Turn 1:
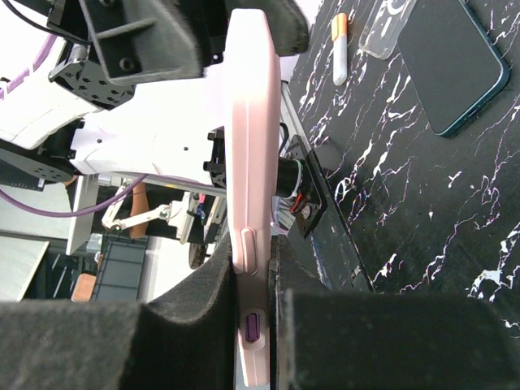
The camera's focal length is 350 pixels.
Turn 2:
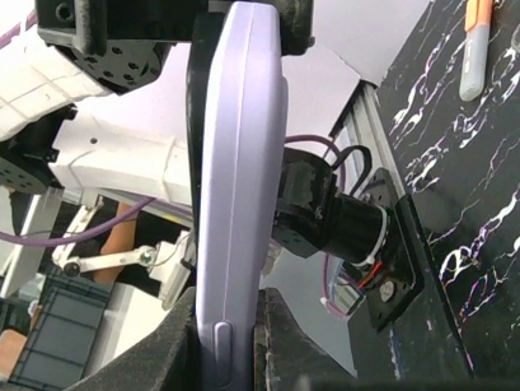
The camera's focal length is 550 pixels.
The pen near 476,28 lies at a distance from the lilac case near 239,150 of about 49.4 cm.
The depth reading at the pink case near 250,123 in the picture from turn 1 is 8.1 cm.
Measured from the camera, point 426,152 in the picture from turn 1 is 30.6 cm away.
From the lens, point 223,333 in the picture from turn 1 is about 8.3 cm away.
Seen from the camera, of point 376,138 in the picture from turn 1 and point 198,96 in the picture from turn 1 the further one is point 198,96 in the picture from turn 1.
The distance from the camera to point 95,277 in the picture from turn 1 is 249.5 cm.
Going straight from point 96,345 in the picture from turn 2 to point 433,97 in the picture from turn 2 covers 232.7 cm.
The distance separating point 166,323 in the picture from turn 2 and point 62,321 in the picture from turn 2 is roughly 269.4 cm.
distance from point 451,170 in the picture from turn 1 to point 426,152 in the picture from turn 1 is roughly 3.6 cm
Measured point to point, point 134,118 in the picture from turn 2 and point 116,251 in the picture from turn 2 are 83.7 cm apart.
